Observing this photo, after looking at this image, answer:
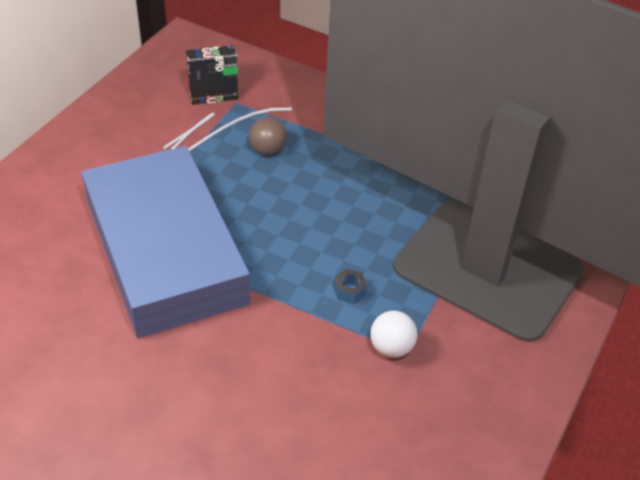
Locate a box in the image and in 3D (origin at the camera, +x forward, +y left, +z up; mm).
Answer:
[212,74], at (1438, 166, 256)

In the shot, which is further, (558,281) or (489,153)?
(558,281)

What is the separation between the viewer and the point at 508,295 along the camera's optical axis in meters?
1.213

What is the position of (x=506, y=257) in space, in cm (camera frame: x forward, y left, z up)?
(118.5, -23.8, -2.2)

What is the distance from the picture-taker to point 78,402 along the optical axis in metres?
1.091

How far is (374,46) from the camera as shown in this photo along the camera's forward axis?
3.703 ft

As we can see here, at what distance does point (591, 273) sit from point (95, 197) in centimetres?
67.4

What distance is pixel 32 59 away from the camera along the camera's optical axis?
58.93 inches

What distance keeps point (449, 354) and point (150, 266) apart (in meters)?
0.388

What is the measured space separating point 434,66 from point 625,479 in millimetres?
1372

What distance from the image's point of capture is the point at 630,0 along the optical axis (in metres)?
3.464

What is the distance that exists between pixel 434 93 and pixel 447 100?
0.018 meters

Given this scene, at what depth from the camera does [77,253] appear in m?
1.250

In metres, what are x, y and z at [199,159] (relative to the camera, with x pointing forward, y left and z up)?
(1.385, 0.179, 0.120)

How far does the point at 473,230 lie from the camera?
118.3 cm

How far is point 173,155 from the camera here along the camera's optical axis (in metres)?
1.298

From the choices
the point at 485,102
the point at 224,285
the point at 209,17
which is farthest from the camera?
the point at 209,17

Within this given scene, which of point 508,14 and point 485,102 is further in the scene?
point 485,102
